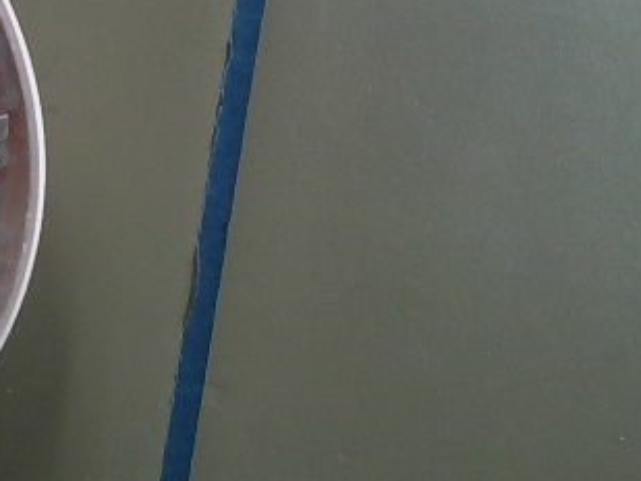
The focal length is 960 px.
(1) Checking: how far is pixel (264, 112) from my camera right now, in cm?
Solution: around 33.0 centimeters
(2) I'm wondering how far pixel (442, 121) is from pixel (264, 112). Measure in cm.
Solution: around 6.2 centimeters
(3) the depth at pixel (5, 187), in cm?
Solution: around 27.1 centimeters
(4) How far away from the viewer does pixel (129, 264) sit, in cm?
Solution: around 33.3 centimeters
